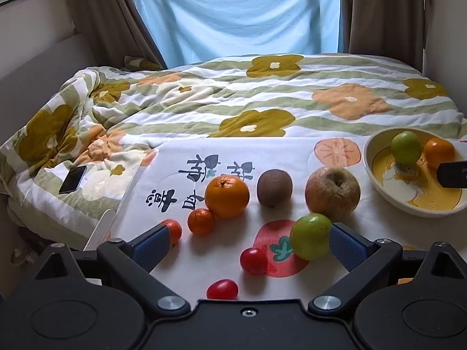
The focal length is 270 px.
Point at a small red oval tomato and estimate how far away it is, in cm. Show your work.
Pixel: (254, 257)
Edges: (253, 247), (253, 275)
Size in pixels = 275 - 247 = 28 px
Real size ≈ 3.1 cm
Depth = focal length * real size / size in pixels = 270 * 3.1 / 28 = 29.9 cm
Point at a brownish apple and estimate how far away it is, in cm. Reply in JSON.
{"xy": [331, 189], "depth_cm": 29.5}
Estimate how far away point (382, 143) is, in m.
0.406
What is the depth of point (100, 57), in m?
1.496
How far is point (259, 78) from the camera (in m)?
1.150
